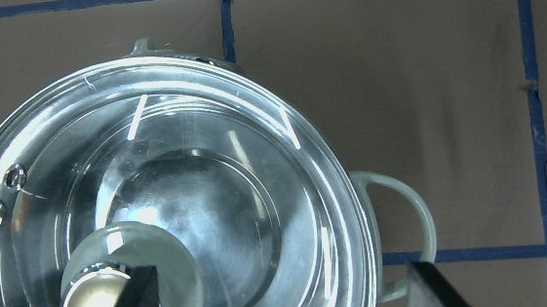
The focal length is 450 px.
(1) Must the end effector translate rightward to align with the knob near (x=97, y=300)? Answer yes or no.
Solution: no
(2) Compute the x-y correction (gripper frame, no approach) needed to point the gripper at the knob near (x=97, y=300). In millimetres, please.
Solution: 75 to the left, 23 down
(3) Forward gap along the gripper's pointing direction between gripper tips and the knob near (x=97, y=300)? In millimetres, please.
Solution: 29
